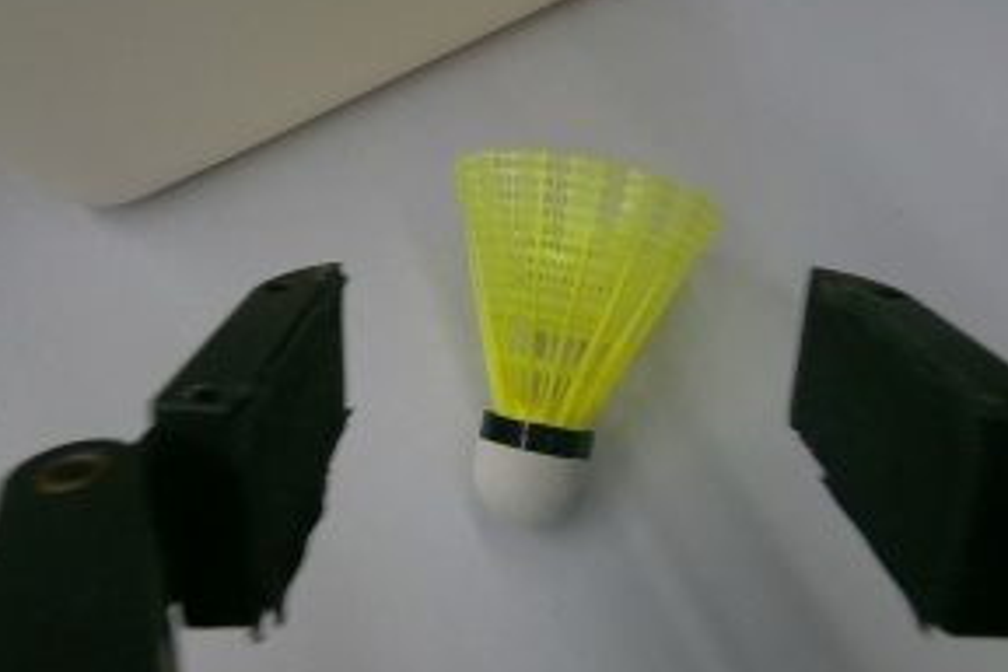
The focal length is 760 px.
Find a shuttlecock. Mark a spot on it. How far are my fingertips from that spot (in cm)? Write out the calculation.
Where the fingertips would meet: pixel (556, 303), depth ≈ 11.2 cm
Shuttlecock: pixel (586, 232), depth ≈ 17.3 cm
Ahead = object depth - fingertip depth = 17.3 - 11.2 = 6.1 cm
Right of the fingertips ≈ 1.2 cm
Down from the fingertips ≈ -1.2 cm
Distance = √(ahead² + right² + down²) = √(6.1² + 1.2² + (-1.2)²) = 6.3 cm
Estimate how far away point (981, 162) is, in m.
0.210
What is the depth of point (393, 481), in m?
0.194
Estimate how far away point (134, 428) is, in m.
0.210
